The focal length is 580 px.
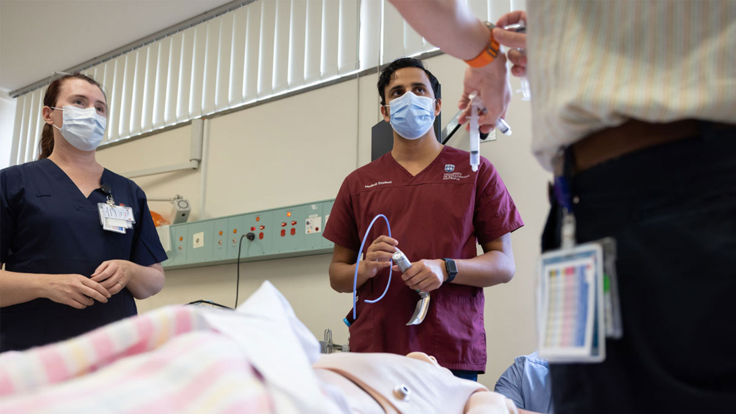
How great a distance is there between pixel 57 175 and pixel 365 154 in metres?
1.78

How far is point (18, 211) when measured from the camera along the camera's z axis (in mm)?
1998

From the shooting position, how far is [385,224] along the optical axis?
6.38 ft

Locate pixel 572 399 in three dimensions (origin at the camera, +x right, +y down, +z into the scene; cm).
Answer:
(25, 23, 70)

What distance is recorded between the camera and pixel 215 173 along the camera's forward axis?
163 inches

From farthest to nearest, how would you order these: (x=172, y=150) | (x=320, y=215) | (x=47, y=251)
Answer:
(x=172, y=150) → (x=320, y=215) → (x=47, y=251)

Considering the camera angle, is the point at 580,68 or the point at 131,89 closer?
the point at 580,68

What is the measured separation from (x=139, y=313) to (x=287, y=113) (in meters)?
1.76

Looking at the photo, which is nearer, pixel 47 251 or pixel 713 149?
pixel 713 149

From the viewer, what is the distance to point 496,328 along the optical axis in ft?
9.39

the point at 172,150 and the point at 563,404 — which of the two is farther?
the point at 172,150

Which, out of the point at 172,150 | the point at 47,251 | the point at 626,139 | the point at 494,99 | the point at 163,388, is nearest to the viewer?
the point at 163,388

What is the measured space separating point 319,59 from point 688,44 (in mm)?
3317

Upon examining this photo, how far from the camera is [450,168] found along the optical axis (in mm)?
1969

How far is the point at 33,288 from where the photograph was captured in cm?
181

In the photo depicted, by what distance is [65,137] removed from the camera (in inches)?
85.0

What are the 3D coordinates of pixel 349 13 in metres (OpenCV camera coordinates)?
(-0.12, -1.25, 3.74)

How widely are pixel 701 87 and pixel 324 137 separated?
3.13 m

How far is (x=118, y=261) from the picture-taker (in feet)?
6.55

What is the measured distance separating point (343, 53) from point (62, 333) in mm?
2422

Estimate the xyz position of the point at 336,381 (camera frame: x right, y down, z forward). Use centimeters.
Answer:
(-6, 30, 100)

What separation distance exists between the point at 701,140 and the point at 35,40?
17.0 feet

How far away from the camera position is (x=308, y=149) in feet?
12.2
